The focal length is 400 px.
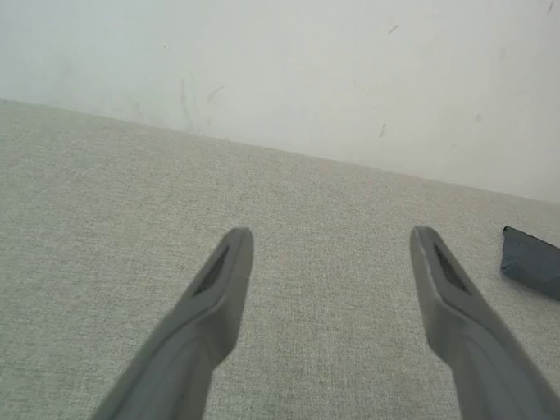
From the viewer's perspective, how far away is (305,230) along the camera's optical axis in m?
0.285

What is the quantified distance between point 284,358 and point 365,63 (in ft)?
1.287

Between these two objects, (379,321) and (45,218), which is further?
(45,218)

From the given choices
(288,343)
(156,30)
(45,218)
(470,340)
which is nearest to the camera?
(470,340)

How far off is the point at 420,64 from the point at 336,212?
0.284 metres

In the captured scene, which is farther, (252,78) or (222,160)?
(252,78)

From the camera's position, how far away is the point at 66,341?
0.198 m

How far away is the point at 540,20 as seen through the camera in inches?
17.13

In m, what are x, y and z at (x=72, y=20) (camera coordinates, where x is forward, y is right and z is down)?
(0.473, -0.230, -0.211)

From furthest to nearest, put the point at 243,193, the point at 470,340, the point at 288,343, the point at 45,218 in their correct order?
the point at 243,193 → the point at 45,218 → the point at 288,343 → the point at 470,340

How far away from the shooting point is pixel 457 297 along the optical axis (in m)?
0.077

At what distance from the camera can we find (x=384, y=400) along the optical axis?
0.627ft

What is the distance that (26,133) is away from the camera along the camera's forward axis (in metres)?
0.348

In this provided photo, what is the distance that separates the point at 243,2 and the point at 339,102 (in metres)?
0.166

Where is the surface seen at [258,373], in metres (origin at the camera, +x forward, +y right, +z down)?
(0.195, -0.009, 0.075)

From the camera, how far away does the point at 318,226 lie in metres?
0.291

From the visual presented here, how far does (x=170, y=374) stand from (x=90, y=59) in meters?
0.519

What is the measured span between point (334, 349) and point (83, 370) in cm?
11.2

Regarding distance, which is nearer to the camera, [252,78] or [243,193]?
[243,193]

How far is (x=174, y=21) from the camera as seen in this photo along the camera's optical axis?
1.537 feet

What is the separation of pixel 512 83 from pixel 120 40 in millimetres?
487

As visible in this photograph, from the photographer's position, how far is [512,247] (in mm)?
289

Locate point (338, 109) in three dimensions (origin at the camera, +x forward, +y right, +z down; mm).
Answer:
(525, 75, -132)
